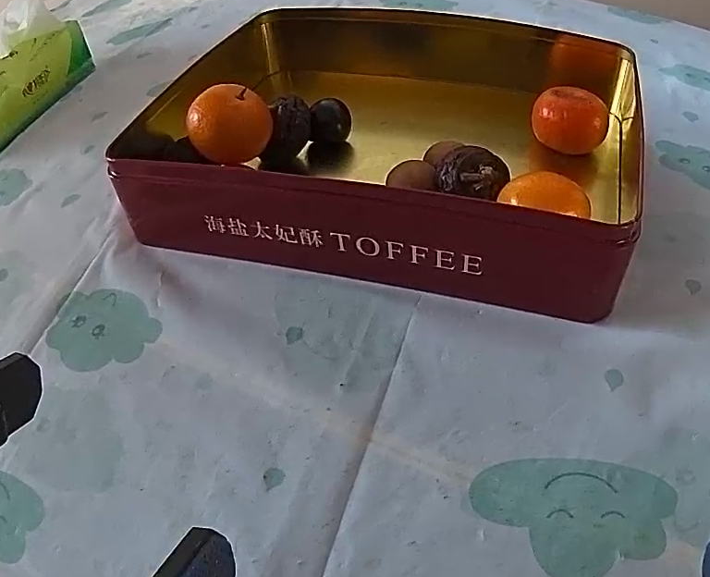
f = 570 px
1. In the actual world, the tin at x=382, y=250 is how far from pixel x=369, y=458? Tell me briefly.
Just about 8.1 cm.
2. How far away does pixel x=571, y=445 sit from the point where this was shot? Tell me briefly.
I'd say 18.0 cm.
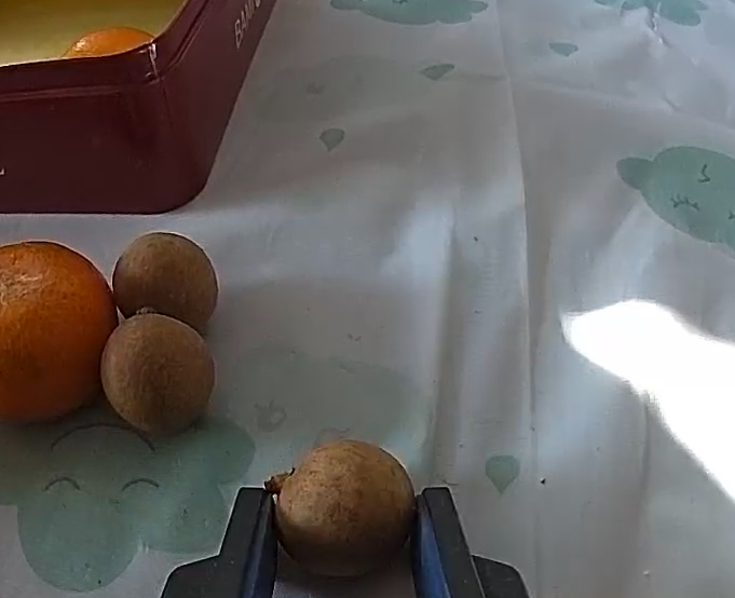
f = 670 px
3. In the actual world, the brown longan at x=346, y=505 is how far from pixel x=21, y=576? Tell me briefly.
Just about 7.2 cm.
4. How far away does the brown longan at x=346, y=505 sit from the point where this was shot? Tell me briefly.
I'd say 10.6 cm.
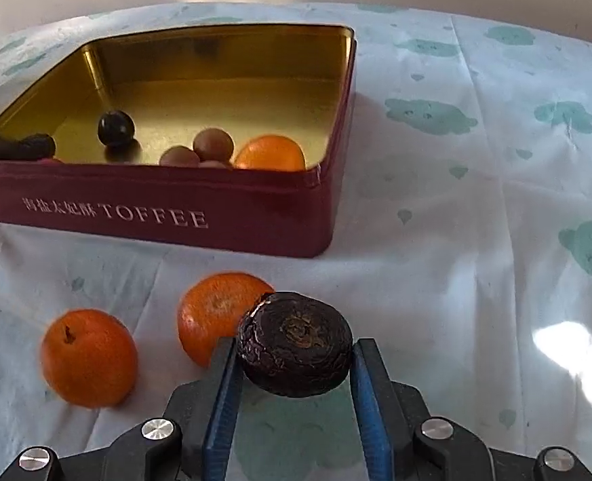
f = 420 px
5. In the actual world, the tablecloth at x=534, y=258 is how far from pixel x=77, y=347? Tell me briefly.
Just about 20.9 cm.
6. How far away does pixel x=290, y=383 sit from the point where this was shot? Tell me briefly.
I'd say 10.4 cm.
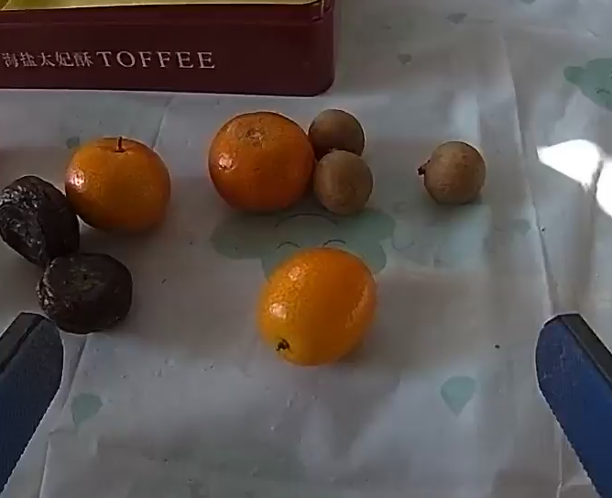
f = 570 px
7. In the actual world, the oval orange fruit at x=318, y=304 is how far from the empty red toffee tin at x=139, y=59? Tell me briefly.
Just about 15.7 cm.
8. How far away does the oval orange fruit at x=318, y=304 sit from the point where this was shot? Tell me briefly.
I'd say 17.3 cm.
